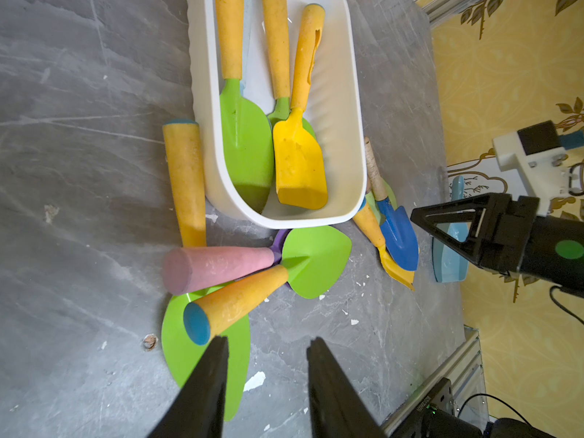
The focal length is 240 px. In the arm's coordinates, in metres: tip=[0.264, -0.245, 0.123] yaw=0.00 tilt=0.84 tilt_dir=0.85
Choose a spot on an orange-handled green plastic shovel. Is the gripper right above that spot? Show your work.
Orange-handled green plastic shovel: at (236, 299)
Spot straight below the gripper: (197, 313)
Error right in the picture: about 0.029 m
Error up in the picture: about 0.004 m
Picture right, in the arm's axes = (cos(yaw), sin(yaw)) = (cos(0.00), sin(0.00)) = (1.000, 0.000)
Picture up, in the arm's axes = (-sin(yaw), cos(yaw)) = (0.000, 1.000)
Move = error right * picture right + error up * picture up = 0.029 * (1.000, 0.000) + 0.004 * (0.000, 1.000) = (0.029, 0.004) m
New position = tip + move = (0.264, -0.245) + (0.029, 0.004) = (0.293, -0.241) m
Distance to move = sqrt(0.029^2 + 0.004^2) = 0.029 m
Lined up (within 0.02 m)? 0.029 >= 0.02, so no
